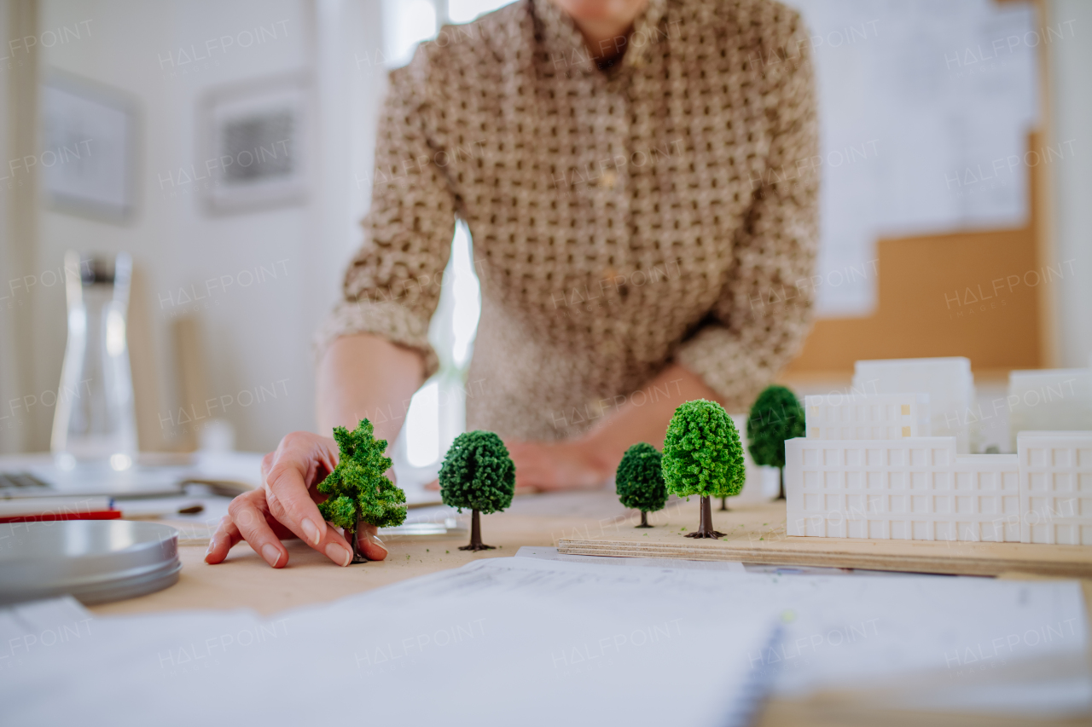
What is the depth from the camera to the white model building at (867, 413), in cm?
62.1
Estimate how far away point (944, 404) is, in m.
0.743
